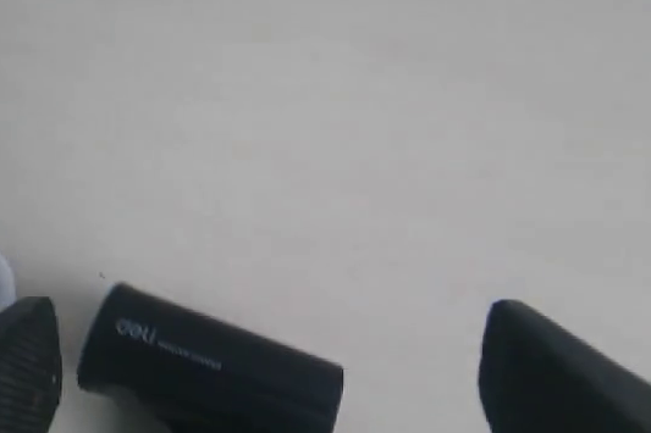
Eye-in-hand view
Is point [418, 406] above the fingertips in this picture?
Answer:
no
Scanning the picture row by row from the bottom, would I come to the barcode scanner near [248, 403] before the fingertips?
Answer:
yes
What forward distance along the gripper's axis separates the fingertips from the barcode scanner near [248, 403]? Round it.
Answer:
7cm
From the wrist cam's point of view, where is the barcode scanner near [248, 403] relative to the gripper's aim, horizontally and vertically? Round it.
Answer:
left 1cm and down 8cm
